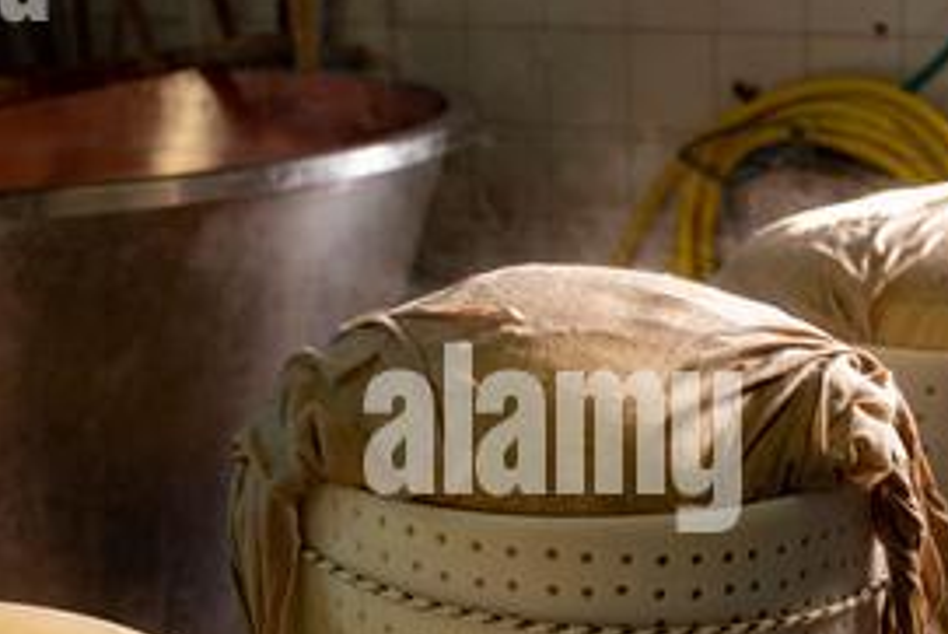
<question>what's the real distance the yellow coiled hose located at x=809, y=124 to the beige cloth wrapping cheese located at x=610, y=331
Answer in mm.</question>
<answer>2473 mm</answer>
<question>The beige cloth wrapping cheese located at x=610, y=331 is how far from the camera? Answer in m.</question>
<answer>2.032 m</answer>
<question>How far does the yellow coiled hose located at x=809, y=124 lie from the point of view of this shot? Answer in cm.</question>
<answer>444.0 cm</answer>
